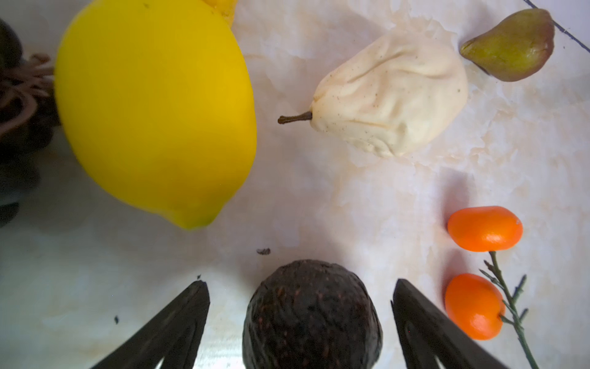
[request] After mirroring the image left-to-right, which would appear higher, the dark bumpy avocado seen at (312, 324) or the green-brown pear seen at (511, 51)?
[reply] the green-brown pear
[request] Pushing a blind up over this picture from the bottom, which disappears first: the dark bumpy avocado seen at (312, 324) or the small yellow fruit seen at (154, 95)?
[reply] the dark bumpy avocado
[request] From the camera's view, which side of the green-brown pear seen at (511, 51) should you push, left or right, to slide it away from the small yellow fruit seen at (154, 95)?
[reply] left
[request] When packing items in order from the camera's right side to its left side, would the gripper be packed after the green-brown pear seen at (511, 51)?
[reply] yes
[request] Which has fewer pixel columns between it and the image's left edge: the small yellow fruit seen at (154, 95) or the dark bumpy avocado seen at (312, 324)?
[reply] the small yellow fruit
[request] A robot reported the green-brown pear seen at (511, 51) as the more distant object compared with the small yellow fruit seen at (154, 95). Was that report accurate?
[reply] yes
